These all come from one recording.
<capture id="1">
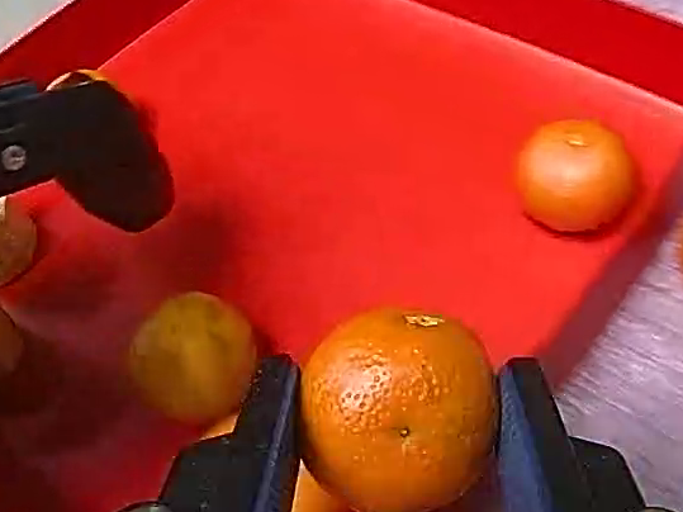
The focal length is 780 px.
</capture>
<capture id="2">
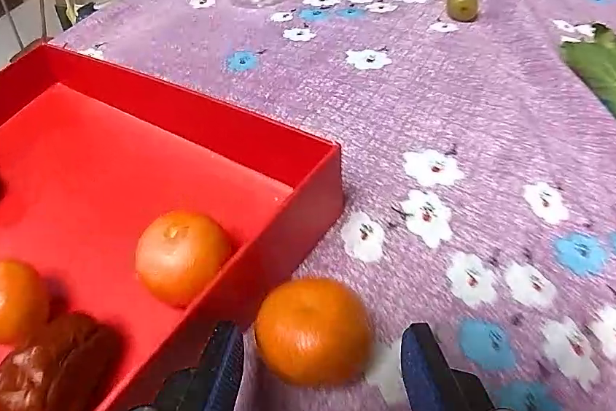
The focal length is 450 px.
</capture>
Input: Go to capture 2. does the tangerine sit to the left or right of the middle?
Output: left
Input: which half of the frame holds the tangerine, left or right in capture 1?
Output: right
